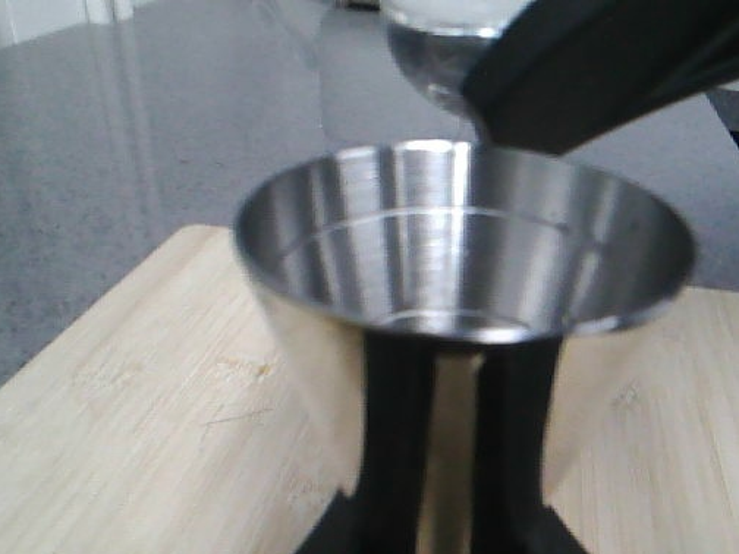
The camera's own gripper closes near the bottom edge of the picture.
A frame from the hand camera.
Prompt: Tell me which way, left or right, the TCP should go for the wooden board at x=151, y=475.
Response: left

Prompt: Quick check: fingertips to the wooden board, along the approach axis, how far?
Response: 7.5 cm

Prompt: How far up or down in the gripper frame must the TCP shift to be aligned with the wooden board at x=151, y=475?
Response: down: 3.7 cm

